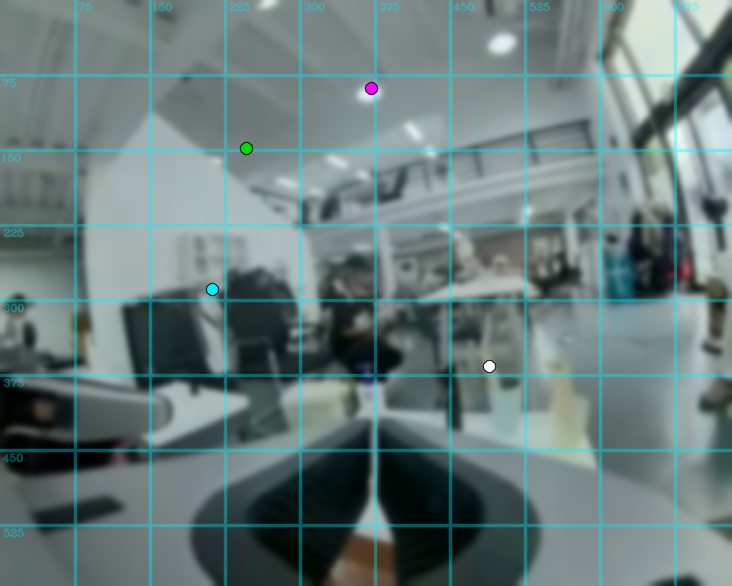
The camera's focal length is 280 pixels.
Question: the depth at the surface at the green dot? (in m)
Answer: 7.55 metres.

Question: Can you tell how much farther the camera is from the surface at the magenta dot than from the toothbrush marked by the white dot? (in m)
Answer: 4.31 metres.

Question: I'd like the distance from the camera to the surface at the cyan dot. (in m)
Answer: 3.59 metres.

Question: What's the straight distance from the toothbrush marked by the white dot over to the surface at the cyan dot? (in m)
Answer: 3.82 metres.

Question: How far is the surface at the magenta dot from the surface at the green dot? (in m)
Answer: 4.53 metres.

